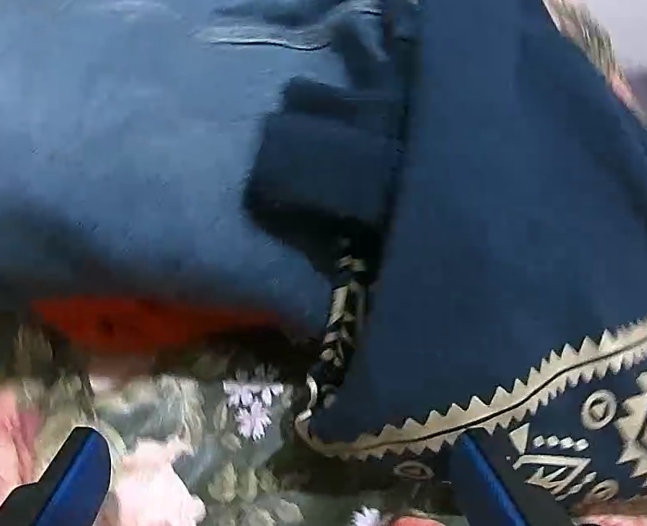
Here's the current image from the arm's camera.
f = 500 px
Question: distance from camera to pixel (604, 514)?
(1) 110 mm (2) 230 mm (3) 159 mm
Answer: (3) 159 mm

Question: For this image, determine the depth of pixel (132, 256).
(1) 318 mm (2) 133 mm (3) 206 mm (4) 86 mm
Answer: (2) 133 mm

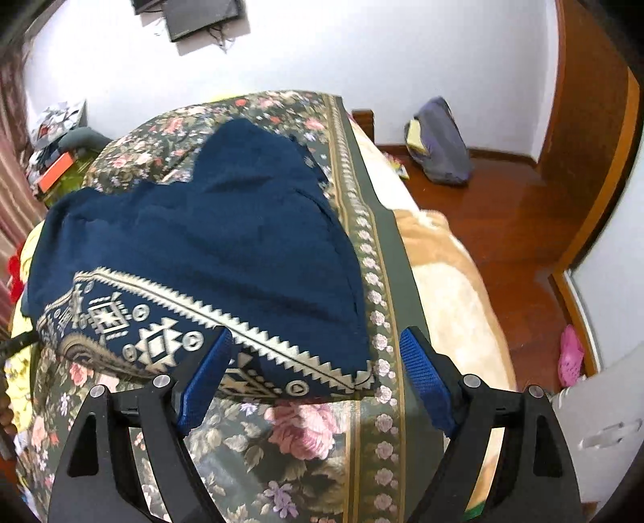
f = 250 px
Question: distance from camera to pixel (285, 267)?
(1) 78 mm (2) 145 mm (3) 268 mm (4) 42 mm
Answer: (2) 145 mm

Question: For this image, determine the depth of pixel (215, 81).
(1) 697 mm (2) 1376 mm (3) 979 mm
Answer: (3) 979 mm

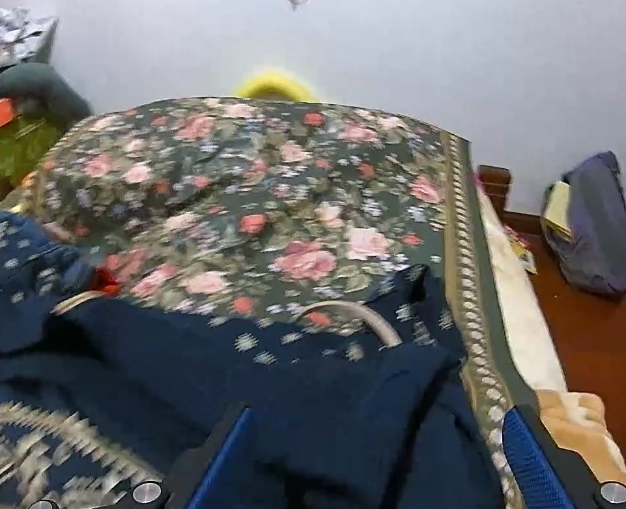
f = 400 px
Question: distance from camera to pixel (542, 188)?
(1) 372 mm (2) 1291 mm (3) 693 mm
Answer: (2) 1291 mm

Question: For this image, determine the depth of pixel (548, 122).
(1) 2368 mm (2) 800 mm (3) 1149 mm (4) 1650 mm
Answer: (3) 1149 mm

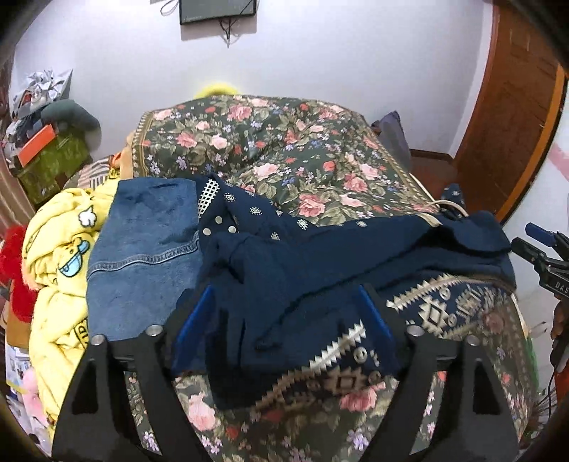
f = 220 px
Question: distance from camera to pixel (306, 205)?
(1) 241 mm (2) 172 mm (3) 339 mm (4) 123 mm
Answer: (3) 339 mm

Question: For this image, determine the depth of pixel (408, 345).
(1) 61 mm (2) 29 mm
Answer: (1) 61 mm

